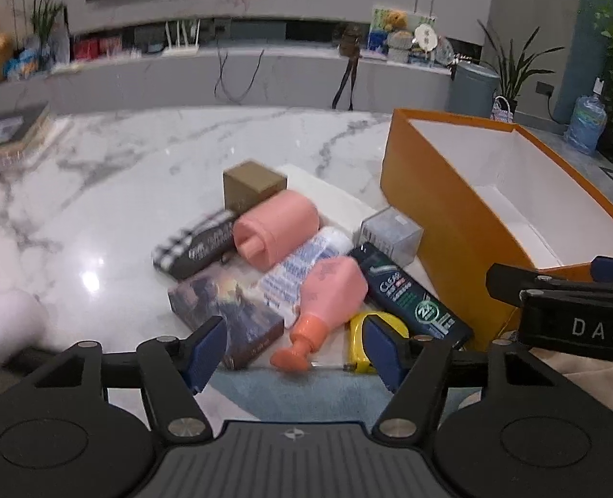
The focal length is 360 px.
Is the gap between the camera and point <553, 82> smaller than 3000 mm? (yes/no) Answer: Yes.
Is the gap between the camera and point <163, 332> smaller than 700 mm? (yes/no) Answer: Yes.
Is the gap between the camera and point <86, 130> smaller than 1000 mm? (yes/no) Answer: Yes.
Is the gap between the camera and point <371, 473> smaller than 100 mm? (yes/no) Answer: Yes.
Is the gap between the camera and point <12, 309> smaller than 100 mm? (yes/no) Answer: No.
